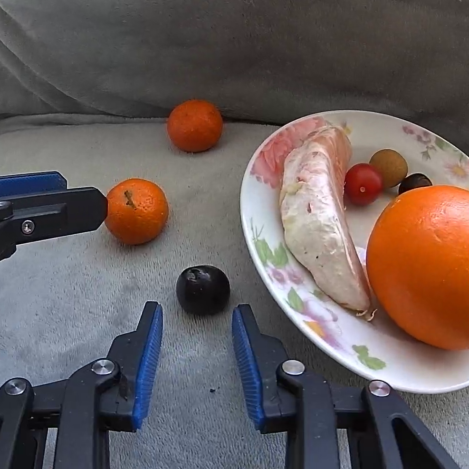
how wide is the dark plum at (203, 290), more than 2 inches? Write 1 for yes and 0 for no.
0

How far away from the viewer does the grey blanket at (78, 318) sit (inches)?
5.6 inches

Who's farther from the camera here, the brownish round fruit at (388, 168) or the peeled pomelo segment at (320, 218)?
the brownish round fruit

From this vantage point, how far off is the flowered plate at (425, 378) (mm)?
73 millimetres

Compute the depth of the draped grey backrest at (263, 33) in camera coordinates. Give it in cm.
15.9 centimetres

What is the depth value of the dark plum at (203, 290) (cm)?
12.4 centimetres

